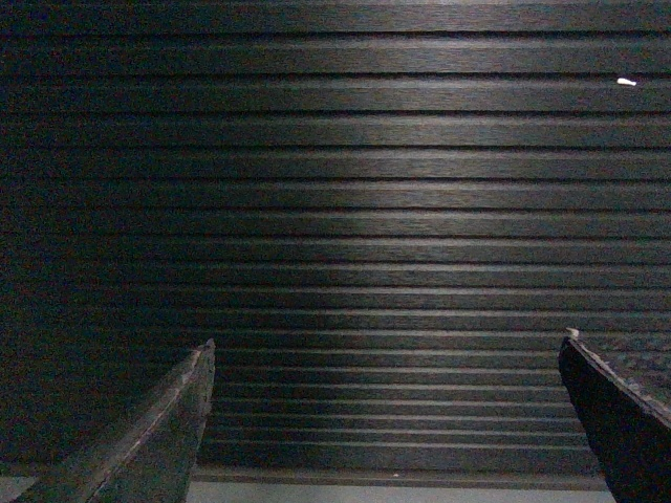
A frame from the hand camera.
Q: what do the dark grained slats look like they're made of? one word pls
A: Wood
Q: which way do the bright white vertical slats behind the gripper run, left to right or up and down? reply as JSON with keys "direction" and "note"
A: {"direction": "left to right", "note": "the slats are dark, nearly black, and horizontal, not bright white and vertical"}
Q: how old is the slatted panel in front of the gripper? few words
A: Can't tell from the photo
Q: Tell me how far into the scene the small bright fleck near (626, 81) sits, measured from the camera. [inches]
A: Approx. 10.3 inches.
